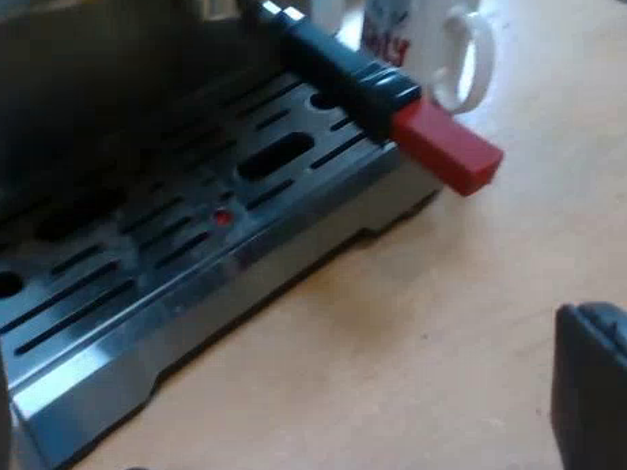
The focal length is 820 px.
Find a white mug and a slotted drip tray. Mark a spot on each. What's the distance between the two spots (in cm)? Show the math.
White mug: at (405, 0), depth ~ 55.0 cm
Slotted drip tray: at (55, 266), depth ~ 41.9 cm
Gap across the image ~ 26.0 cm
Depth gap = 55.0 - 41.9 = 13.1 cm
Distance = sqrt(gap across the image**2 + depth gap**2) = sqrt(26.0**2 + 13.1**2) = 29.1 cm
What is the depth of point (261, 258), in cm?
43.4
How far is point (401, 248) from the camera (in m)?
0.51
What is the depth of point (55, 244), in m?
0.43
